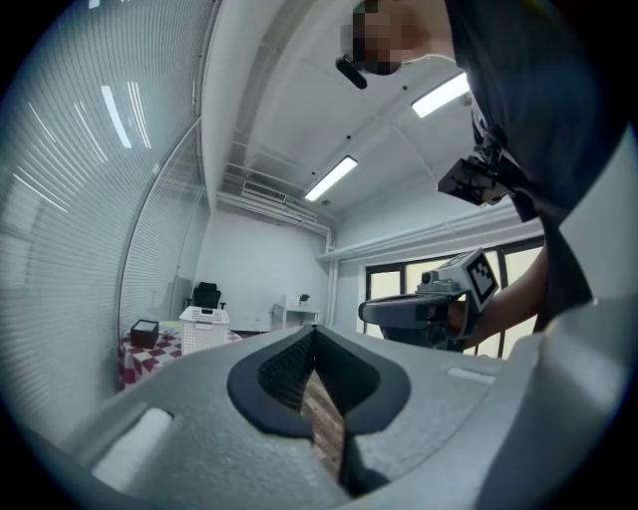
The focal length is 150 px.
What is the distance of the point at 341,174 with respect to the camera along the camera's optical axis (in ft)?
7.08

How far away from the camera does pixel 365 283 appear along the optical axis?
138.52 inches

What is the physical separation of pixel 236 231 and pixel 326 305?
300.5 cm

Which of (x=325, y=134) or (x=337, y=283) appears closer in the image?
(x=325, y=134)

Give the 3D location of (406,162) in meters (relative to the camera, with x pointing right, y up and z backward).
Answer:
(1.653, 1.663, -2.284)

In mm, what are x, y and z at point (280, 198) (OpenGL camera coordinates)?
(-757, 1167, -3072)

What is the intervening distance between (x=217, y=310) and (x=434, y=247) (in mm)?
3125

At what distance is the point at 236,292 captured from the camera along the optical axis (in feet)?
9.85

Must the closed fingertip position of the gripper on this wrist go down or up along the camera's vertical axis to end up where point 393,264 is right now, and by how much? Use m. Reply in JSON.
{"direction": "down", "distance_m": 0.192}

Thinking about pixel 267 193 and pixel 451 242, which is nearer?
pixel 451 242

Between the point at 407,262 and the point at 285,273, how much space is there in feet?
9.15

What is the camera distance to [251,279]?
127.28 inches

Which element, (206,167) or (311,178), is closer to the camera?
(206,167)

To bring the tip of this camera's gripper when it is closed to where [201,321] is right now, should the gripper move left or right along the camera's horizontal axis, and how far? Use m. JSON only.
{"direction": "left", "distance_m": 0.591}

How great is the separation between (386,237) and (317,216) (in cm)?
224.9

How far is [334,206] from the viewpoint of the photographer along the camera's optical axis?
4.03 meters

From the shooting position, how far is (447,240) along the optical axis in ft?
6.76

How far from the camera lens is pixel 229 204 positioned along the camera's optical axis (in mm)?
3234

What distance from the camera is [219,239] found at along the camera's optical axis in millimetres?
2976

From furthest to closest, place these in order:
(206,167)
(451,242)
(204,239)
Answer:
(204,239), (451,242), (206,167)

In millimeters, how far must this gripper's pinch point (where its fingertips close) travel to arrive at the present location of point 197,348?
918

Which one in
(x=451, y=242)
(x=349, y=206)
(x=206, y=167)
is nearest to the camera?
(x=206, y=167)

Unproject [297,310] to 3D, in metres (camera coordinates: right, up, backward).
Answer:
(-0.386, -1.195, -3.020)

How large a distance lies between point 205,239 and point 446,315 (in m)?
3.66

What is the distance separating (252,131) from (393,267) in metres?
3.74

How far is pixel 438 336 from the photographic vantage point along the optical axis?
0.14 m

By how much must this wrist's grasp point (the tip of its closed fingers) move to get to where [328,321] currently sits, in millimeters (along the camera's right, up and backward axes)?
(311, -1706, -3574)
